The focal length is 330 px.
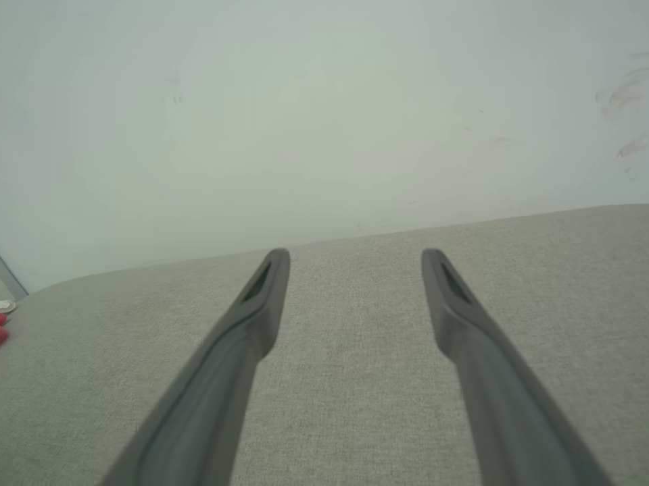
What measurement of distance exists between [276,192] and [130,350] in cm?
37.8

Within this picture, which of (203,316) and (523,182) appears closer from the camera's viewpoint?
(203,316)

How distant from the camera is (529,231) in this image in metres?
0.379

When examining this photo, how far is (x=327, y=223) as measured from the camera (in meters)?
0.662

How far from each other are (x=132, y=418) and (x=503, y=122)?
1.994ft

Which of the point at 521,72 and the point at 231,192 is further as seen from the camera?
the point at 231,192

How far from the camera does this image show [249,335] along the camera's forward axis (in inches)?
3.15

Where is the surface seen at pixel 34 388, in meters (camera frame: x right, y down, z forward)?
(-0.299, 0.150, 0.349)

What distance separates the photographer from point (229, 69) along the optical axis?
0.563 metres

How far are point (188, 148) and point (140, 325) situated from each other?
0.375 meters

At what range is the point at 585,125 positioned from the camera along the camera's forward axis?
0.479 m

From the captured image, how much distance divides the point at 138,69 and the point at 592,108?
2.502 feet

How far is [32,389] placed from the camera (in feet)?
1.143

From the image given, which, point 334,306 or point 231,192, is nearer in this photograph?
point 334,306

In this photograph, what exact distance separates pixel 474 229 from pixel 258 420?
1.111 ft

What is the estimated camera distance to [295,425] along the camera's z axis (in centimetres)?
23.4

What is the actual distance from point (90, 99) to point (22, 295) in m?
0.673

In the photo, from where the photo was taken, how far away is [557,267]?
1.003 feet

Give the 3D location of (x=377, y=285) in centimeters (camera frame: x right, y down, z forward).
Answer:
(5.8, 4.5, 35.1)

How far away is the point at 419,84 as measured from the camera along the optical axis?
1.671 feet

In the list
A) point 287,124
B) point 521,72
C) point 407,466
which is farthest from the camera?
point 287,124

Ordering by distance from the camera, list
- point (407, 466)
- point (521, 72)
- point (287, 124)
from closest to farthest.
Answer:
point (407, 466) → point (521, 72) → point (287, 124)

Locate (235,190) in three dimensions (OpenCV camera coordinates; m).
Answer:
(-0.174, -0.105, 0.670)
